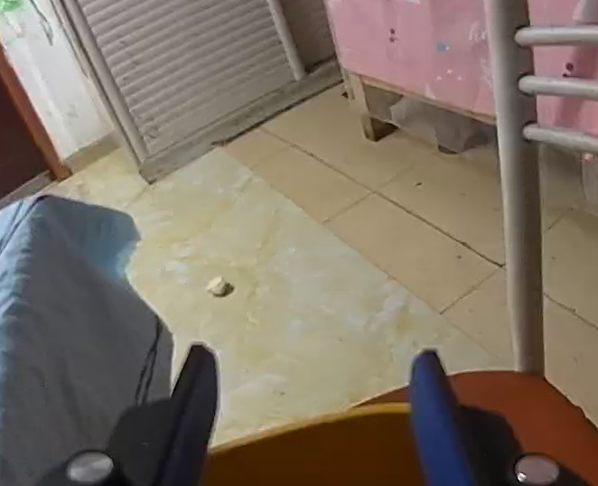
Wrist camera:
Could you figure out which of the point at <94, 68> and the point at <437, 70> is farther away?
the point at <94, 68>
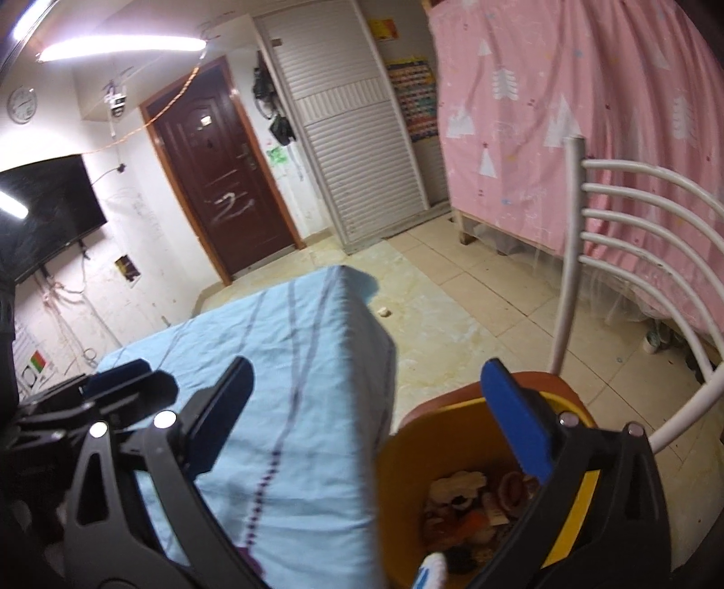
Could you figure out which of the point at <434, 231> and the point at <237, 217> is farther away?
the point at <237, 217>
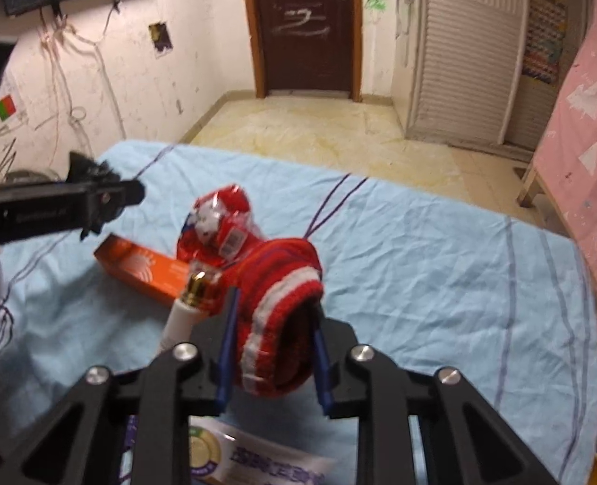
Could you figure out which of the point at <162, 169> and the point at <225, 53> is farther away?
the point at <225, 53>
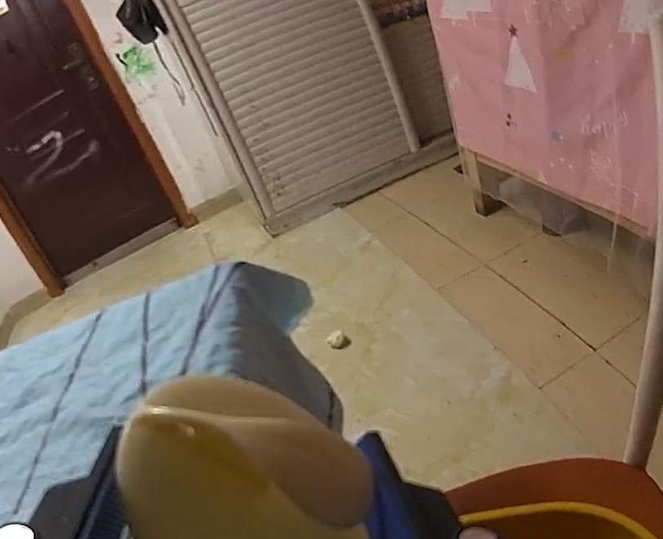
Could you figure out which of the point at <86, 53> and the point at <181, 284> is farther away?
the point at <86, 53>
